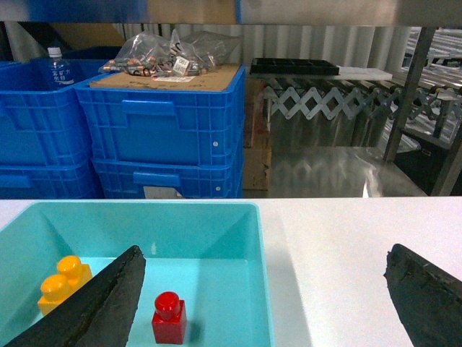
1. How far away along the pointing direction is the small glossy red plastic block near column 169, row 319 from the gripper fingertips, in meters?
Estimated 0.117 m.
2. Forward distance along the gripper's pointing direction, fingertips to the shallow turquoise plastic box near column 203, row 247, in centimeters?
Roughly 24.8 cm ahead of the tips.
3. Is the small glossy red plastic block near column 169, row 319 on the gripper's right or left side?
Easy: left.
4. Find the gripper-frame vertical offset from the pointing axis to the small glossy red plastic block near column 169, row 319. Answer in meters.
The up/down offset of the small glossy red plastic block near column 169, row 319 from the tool axis, in gripper coordinates, is 0.214 m down.
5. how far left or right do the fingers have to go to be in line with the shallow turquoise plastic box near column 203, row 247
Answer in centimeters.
6.0 cm to the left to line up with the shallow turquoise plastic box near column 203, row 247.
